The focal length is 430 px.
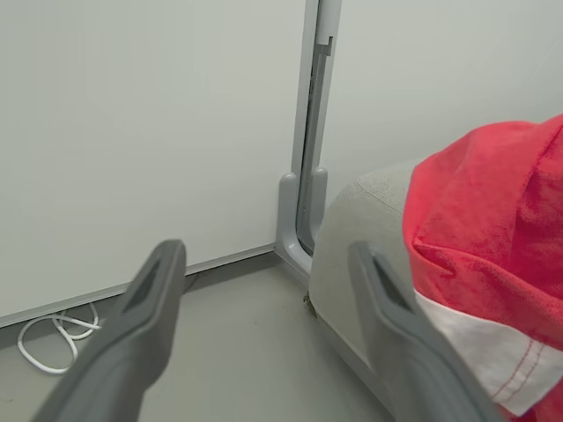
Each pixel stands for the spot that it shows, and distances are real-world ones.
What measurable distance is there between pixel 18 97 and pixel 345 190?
47.2 cm

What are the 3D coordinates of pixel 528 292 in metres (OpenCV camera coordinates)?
(0.097, 0.032, 0.167)

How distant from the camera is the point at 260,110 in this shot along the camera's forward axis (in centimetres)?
78.6

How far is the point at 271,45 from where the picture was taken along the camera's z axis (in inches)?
29.26

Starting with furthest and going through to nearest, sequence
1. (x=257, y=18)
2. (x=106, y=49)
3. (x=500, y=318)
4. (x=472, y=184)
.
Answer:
(x=257, y=18) > (x=106, y=49) > (x=472, y=184) > (x=500, y=318)

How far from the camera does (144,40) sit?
63.2 cm

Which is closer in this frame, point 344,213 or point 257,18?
point 344,213

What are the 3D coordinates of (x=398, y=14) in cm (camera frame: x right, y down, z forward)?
(23.1, -38.7, 84.9)

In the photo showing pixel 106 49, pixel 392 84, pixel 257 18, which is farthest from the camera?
pixel 392 84

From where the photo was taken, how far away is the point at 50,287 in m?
0.711

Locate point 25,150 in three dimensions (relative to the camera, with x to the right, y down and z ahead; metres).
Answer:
(-0.364, -0.087, 0.608)

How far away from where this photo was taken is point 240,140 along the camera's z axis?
789mm

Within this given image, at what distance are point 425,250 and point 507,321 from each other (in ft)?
0.143

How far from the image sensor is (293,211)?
92.6 cm

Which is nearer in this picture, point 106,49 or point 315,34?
point 106,49

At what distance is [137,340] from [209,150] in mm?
705

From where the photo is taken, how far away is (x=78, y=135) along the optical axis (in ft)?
2.093

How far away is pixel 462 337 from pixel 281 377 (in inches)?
23.01

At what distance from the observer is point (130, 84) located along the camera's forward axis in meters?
0.648

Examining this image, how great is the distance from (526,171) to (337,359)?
2.087ft

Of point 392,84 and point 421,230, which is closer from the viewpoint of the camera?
point 421,230

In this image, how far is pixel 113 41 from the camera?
61.1 centimetres

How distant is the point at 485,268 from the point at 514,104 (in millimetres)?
1197
